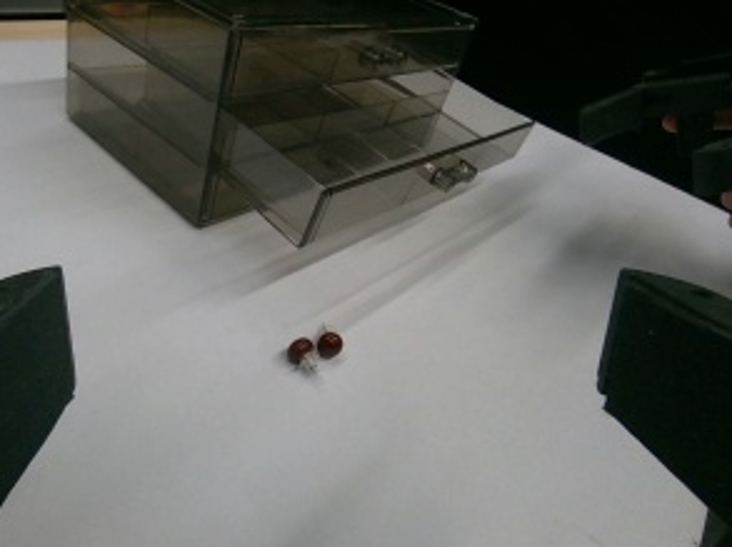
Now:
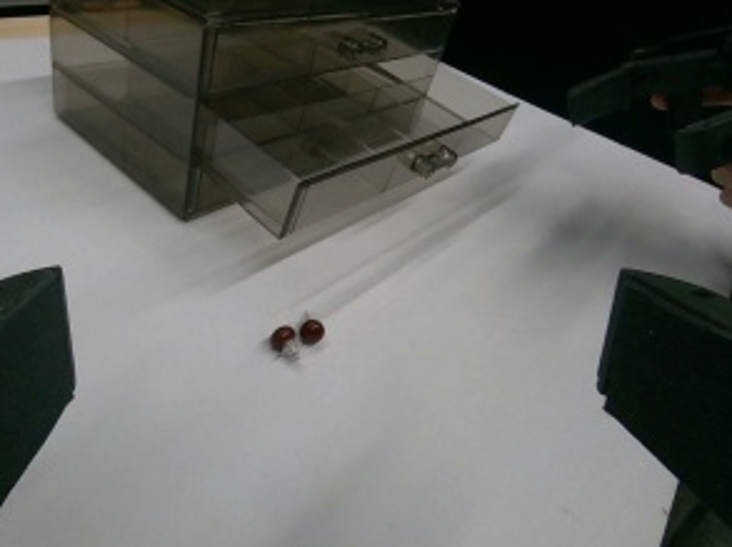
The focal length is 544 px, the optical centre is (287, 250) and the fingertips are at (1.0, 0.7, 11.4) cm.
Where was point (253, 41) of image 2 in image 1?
[274, 47]
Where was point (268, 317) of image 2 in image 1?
[285, 329]
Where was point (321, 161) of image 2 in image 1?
[337, 171]
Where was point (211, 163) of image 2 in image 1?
[228, 169]
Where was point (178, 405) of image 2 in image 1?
[191, 417]
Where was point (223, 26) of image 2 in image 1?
[248, 29]
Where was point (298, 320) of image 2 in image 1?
[316, 333]
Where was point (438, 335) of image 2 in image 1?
[454, 352]
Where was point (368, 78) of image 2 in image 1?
[384, 91]
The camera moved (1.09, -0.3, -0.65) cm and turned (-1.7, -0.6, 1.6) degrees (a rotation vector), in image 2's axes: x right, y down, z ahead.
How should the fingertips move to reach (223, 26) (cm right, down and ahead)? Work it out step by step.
In image 1: (248, 29)
Lens distortion: small
With the camera's turn undone = (248, 29) rotated by (1.7, 0.6, -1.6) degrees = (247, 11)
Parallax in x = 247 - 223 = 24 px
Pixels from centre = 247 - 287 = -40 px
Depth = (focal length * move right - pixels from centre * move ahead) / parallax = (544 * 1.09 - (-40) * (-0.65)) / 24 = (592.96 - 26) / 24 = 566.96 / 24 = 23.6 cm
Right of the camera = (x - centre x) * depth / focal length = (223 - 287) * 23.6 / 544 = -2.8 cm
Down from the camera = (y - centre y) * depth / focal length = (26 - 250) * 23.6 / 544 = -9.7 cm
Offset = (right, down, depth) - fingertips = (-2.8, -9.7, 23.6) - (1.0, 0.7, 11.4) = (-3.8, -10.4, 12.2) cm
If I closed now, would that point be between the fingertips? no
